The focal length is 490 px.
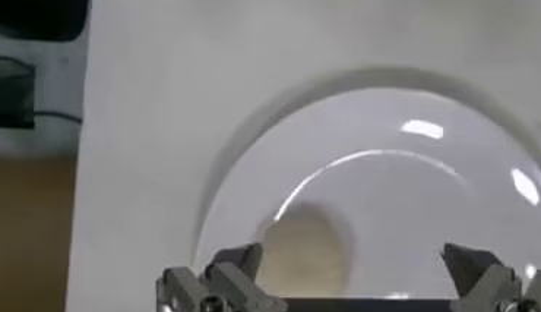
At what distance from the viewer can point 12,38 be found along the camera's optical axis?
969 millimetres

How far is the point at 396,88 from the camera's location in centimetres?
41.4

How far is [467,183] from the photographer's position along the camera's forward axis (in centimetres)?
39.9

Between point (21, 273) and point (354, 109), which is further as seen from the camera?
point (21, 273)

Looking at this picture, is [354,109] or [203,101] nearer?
[354,109]

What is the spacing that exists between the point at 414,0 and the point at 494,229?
212mm

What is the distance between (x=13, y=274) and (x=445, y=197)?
1103 millimetres

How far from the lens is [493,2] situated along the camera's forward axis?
412 millimetres

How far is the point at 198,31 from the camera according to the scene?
42.7 cm

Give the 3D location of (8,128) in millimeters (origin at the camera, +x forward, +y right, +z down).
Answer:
(994, -498, -54)

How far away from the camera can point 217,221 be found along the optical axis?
0.40 meters

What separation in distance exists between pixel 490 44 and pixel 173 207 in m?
0.31

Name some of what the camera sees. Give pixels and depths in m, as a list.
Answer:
- baozi (306,257): 0.407 m
- plate (445,185): 0.402 m

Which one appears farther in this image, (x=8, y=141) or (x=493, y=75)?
(x=8, y=141)

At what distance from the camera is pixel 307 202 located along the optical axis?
40.8cm

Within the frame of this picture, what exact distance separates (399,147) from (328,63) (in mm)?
95

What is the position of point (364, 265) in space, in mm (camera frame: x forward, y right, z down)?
(408, 81, 93)

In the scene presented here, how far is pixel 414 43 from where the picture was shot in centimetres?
41.5
